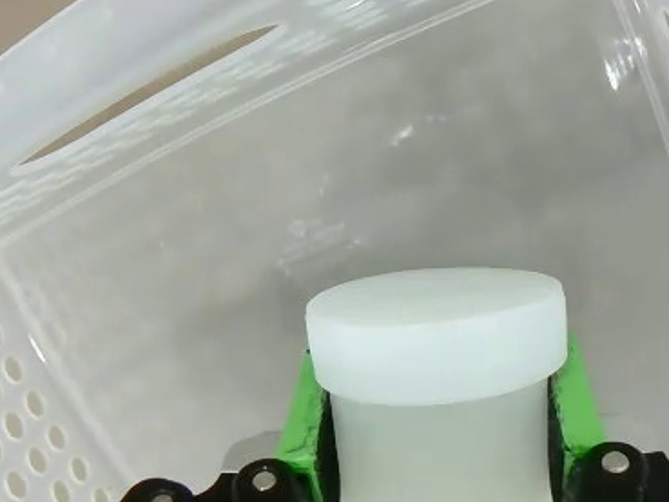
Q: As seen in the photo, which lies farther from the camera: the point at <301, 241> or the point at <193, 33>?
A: the point at <301, 241>
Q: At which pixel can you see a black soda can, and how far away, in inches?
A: The camera can't see the black soda can from here.
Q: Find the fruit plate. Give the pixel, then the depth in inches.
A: I'd need a view that shows the fruit plate, and this one doesn't.
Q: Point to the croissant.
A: This photo doesn't show any croissant.
